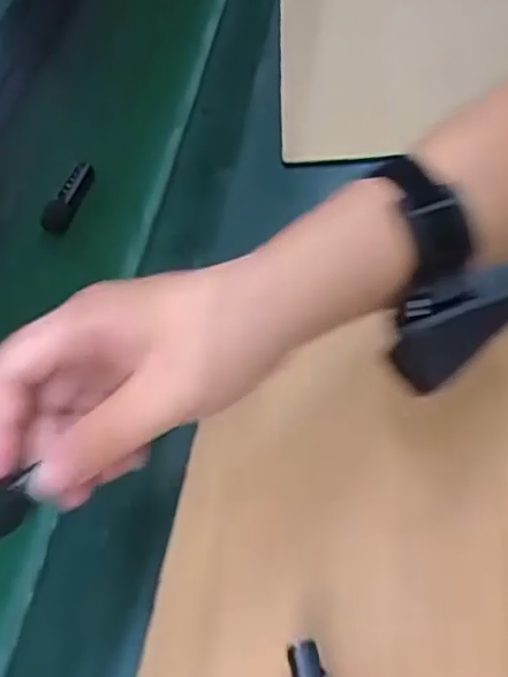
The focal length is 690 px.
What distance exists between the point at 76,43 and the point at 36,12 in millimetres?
107

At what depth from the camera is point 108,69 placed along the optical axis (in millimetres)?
1169

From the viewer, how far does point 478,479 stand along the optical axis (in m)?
0.369

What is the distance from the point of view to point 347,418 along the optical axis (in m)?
0.377

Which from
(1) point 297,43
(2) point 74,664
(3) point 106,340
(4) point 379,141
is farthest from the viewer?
(4) point 379,141

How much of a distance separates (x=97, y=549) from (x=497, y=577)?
0.675 feet

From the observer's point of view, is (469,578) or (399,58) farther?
(399,58)

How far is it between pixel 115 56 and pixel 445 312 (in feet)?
3.394

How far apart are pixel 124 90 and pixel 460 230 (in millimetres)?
1041

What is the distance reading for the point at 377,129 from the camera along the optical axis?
76.2 centimetres

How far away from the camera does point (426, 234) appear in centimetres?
28.7

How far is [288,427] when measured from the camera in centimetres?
37.8

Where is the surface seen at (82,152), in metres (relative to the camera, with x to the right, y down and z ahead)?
(-0.301, -0.328, 1.200)

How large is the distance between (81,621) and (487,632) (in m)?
0.201

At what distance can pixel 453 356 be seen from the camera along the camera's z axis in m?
0.306

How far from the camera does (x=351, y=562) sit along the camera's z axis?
1.216 feet

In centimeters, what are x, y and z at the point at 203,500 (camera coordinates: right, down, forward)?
(-2.6, 8.3, 37.5)

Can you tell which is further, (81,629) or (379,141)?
(379,141)

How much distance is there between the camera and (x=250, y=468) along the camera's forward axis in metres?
0.377

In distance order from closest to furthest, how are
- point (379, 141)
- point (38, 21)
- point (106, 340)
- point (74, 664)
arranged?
point (106, 340)
point (74, 664)
point (379, 141)
point (38, 21)

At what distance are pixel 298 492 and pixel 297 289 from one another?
0.146 meters

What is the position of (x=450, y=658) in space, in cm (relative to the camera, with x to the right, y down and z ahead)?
(9.7, 15.5, 35.0)

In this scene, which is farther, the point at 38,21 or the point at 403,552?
the point at 38,21
